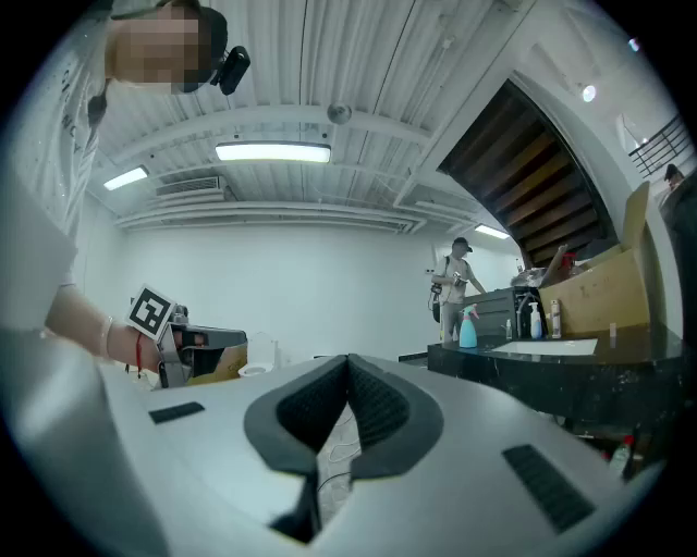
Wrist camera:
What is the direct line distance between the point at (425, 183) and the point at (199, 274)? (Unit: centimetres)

358.6 centimetres

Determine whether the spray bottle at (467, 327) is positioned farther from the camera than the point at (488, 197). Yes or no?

No

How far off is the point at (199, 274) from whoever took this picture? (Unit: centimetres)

210.8 centimetres

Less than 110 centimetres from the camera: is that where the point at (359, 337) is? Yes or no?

No

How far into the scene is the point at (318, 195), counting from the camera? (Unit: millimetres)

2393 millimetres

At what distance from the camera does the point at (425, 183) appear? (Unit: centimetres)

184.4 centimetres

